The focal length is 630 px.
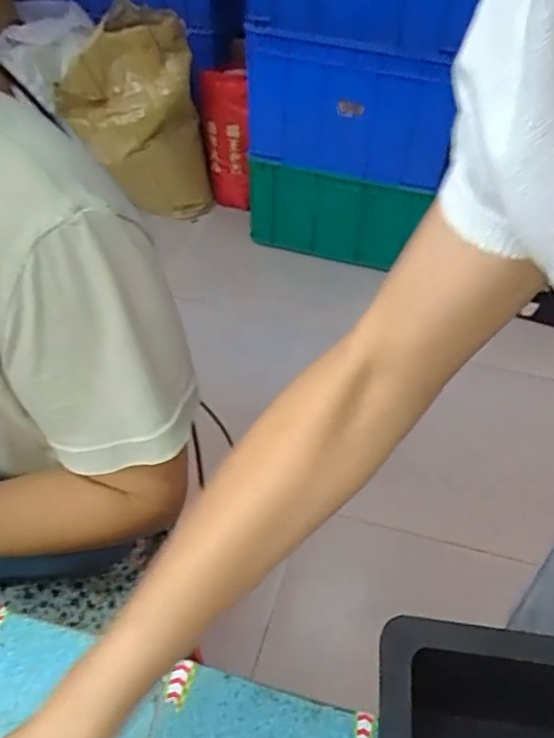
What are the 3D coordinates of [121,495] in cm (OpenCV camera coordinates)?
(-12.2, 10.1, 49.8)

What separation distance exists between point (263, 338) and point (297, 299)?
15.5cm

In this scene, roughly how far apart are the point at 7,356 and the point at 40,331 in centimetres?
3.9

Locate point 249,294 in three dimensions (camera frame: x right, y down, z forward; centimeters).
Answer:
(-7.7, -20.7, 181.4)

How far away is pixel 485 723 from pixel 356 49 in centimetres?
142.8

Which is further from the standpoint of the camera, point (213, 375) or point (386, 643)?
point (213, 375)

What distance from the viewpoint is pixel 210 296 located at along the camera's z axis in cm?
178.3

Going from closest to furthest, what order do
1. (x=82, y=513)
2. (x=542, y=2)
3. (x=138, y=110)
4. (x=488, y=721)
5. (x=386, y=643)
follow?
(x=542, y=2) → (x=386, y=643) → (x=488, y=721) → (x=82, y=513) → (x=138, y=110)

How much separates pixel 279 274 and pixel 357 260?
0.30 meters

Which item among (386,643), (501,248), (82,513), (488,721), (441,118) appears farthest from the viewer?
(441,118)

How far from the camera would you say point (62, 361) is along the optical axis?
1.364 ft

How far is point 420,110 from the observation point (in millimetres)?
1555

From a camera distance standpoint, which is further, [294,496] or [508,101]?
[294,496]

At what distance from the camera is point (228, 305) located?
1.78 m

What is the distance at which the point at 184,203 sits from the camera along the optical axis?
198.5 cm

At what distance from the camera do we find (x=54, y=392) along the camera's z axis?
0.43m

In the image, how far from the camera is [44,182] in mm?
381

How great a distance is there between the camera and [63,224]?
1.265 ft

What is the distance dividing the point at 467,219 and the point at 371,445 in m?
0.12

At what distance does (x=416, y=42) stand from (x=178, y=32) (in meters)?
0.62

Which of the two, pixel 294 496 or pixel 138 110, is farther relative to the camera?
pixel 138 110

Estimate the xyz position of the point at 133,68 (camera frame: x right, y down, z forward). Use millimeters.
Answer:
(-367, -766, 1709)

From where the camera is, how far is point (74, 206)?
38.8 centimetres
